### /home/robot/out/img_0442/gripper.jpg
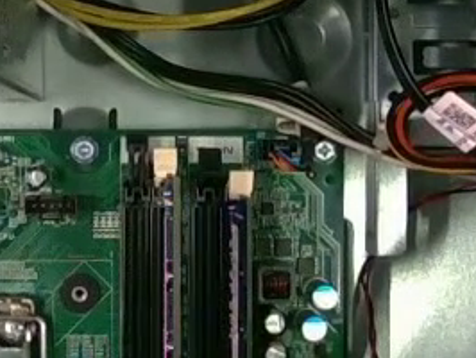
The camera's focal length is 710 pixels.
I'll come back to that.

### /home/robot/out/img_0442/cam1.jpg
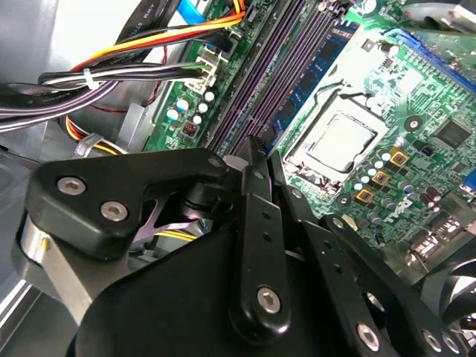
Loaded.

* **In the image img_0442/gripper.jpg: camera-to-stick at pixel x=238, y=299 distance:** 8.0 in
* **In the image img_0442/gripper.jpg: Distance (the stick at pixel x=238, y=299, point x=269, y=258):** 0.8 in
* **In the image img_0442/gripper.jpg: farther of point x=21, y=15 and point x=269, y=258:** point x=269, y=258
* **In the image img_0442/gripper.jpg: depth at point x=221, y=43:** 8.7 in
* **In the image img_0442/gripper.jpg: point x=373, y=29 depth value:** 9.0 in
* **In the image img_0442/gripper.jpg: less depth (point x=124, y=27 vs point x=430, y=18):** point x=124, y=27
